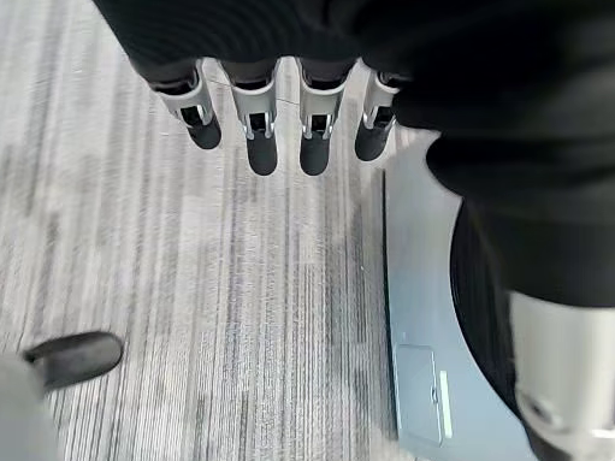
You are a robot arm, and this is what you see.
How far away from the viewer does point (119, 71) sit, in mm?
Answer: 575 mm or so.
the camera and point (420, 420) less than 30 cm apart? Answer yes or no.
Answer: No.
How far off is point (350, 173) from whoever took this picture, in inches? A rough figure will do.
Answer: Somewhere near 29 in.
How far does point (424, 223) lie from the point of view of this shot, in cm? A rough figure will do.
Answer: It's about 61 cm away.
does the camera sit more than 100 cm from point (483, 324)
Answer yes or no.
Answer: No.
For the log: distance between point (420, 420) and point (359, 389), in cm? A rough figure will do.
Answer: Around 12 cm.
